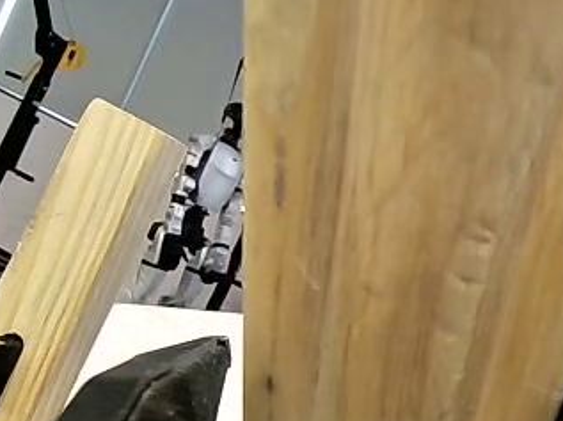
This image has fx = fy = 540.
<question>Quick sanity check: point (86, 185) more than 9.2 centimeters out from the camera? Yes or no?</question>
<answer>Yes.</answer>
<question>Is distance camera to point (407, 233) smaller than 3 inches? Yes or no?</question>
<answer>Yes.</answer>
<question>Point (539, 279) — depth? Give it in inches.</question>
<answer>2.3 inches.</answer>
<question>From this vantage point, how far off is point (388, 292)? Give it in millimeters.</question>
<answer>63 millimeters.</answer>
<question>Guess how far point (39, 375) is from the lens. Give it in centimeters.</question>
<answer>20.0 centimeters.</answer>
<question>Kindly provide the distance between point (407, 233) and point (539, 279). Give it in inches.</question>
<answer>0.6 inches.</answer>
